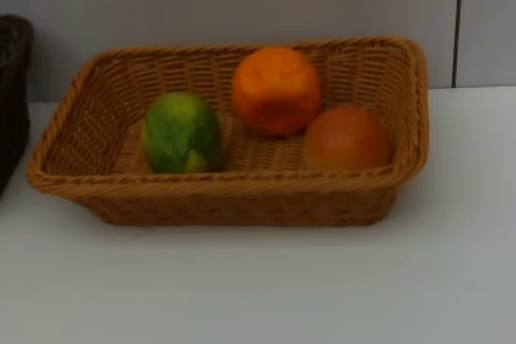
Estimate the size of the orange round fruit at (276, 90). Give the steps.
Real span ≈ 7.1 cm
Opposite edges: (276, 46), (276, 135)
Span in the image = 135 − 46 = 89 px
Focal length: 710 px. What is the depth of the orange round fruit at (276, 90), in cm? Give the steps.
Depth = focal length × real span ÷ span in the image = 710 × 7.1 ÷ 89 = 56.6 cm
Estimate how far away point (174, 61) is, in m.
0.60
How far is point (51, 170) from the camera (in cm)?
52.7
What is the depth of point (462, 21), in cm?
59.7
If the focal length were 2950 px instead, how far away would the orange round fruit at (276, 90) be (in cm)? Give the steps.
Depth = focal length × real span ÷ span in the image = 2950 × 7.1 ÷ 89 = 235.3 cm
